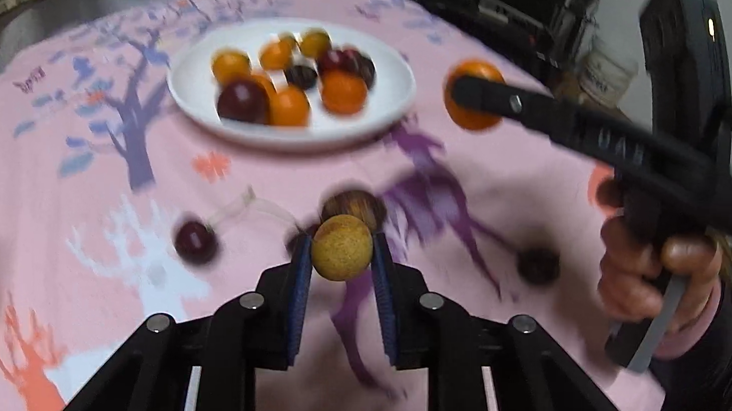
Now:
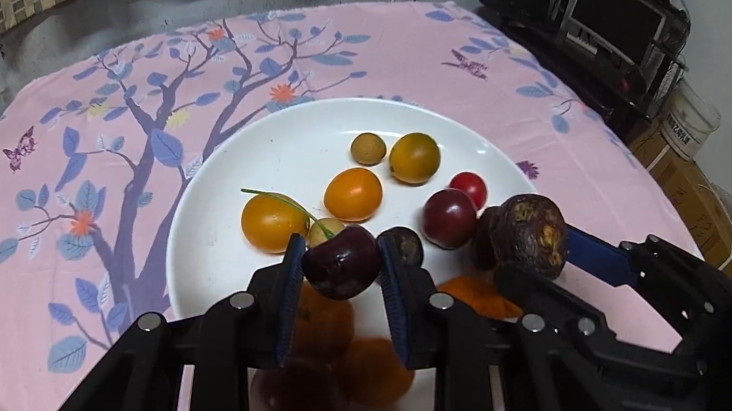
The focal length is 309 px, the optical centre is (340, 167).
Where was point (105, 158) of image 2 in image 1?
[111, 66]
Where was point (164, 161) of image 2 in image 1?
[156, 63]
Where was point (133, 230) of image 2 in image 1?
[138, 93]
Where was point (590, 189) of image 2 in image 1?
hidden
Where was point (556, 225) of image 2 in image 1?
moved
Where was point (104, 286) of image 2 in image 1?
[114, 118]
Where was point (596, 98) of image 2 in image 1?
[505, 55]
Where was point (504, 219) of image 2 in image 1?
moved
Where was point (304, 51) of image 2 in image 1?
[246, 10]
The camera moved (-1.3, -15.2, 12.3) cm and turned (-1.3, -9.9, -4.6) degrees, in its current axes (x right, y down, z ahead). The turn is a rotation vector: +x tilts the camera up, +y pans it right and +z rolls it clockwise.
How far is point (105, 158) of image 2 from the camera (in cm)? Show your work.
Same point in image 1: (111, 66)
Lens distortion: too large to triangulate
Estimated depth ≈ 22.4 cm
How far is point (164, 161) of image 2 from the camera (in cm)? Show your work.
Same point in image 1: (156, 63)
Lens distortion: too large to triangulate
Estimated depth ≈ 23.1 cm
